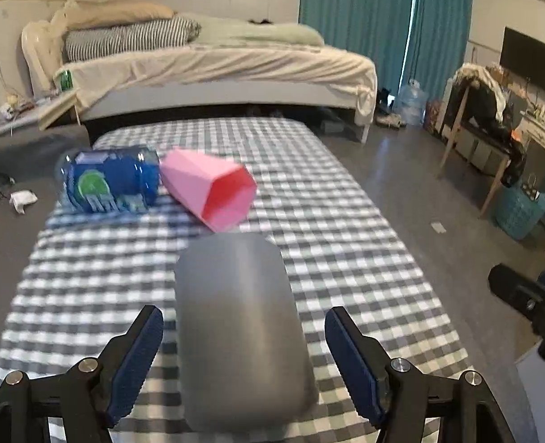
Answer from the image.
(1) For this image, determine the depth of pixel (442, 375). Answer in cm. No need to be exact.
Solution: Along the camera's viewing axis, pixel (442, 375) is 16 centimetres out.
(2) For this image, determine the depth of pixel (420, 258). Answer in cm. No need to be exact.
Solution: The distance from the camera to pixel (420, 258) is 101 centimetres.
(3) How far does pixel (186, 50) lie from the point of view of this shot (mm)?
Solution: From the viewpoint of this photo, pixel (186, 50) is 1259 millimetres away.
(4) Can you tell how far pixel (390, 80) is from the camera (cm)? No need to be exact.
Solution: The estimated depth of pixel (390, 80) from the camera is 314 centimetres.
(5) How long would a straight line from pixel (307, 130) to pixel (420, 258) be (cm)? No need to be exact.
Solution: The distance separating pixel (307, 130) and pixel (420, 258) is roughly 80 centimetres.
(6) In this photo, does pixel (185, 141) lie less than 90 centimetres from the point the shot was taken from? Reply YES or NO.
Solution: YES
